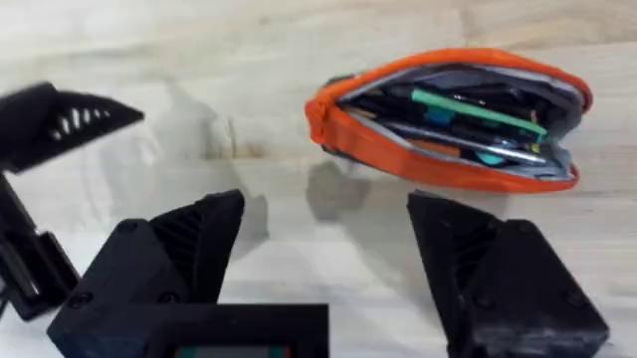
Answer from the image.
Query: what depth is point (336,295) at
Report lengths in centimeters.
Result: Approximately 39.3 cm.
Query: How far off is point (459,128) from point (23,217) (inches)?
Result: Approximately 12.5 in.
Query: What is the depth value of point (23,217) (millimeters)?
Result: Approximately 225 mm.
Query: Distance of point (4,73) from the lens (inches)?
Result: Approximately 18.9 in.
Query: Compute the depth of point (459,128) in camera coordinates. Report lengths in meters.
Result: Approximately 0.305 m.
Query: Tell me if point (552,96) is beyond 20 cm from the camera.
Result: Yes.
